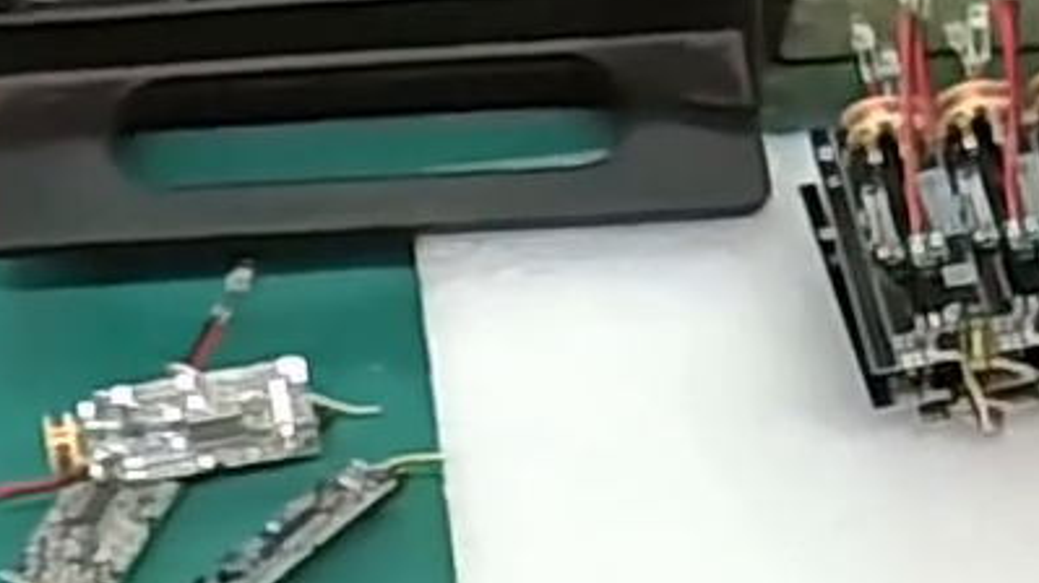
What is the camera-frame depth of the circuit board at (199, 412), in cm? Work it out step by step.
Edge pixels: (45, 448), (316, 399)
Physical span parallel to the image plane ≈ 4.5 cm
Apparent span = √((316 - 45)² + (448 - 399)²) = 275 px
Focal length ≈ 1680 px
Depth = focal length · physical span / apparent span = 1680 · 4.5 / 275 = 27.5 cm
